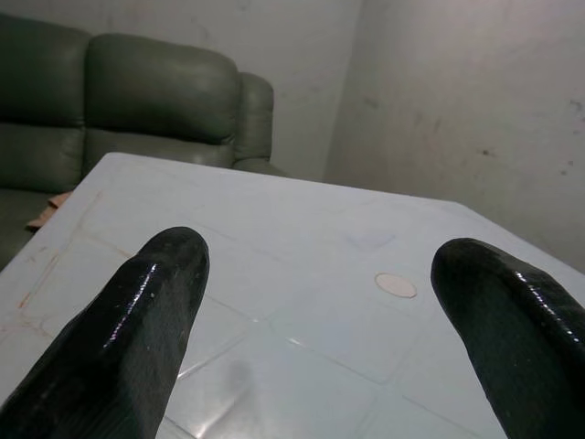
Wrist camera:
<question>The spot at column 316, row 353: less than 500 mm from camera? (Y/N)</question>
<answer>Y</answer>
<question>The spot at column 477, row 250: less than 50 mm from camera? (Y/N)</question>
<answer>N</answer>
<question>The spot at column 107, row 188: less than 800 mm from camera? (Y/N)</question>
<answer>Y</answer>
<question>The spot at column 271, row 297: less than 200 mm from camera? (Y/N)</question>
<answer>N</answer>
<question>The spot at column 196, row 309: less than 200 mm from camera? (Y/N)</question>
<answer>Y</answer>
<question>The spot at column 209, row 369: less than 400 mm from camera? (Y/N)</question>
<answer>Y</answer>
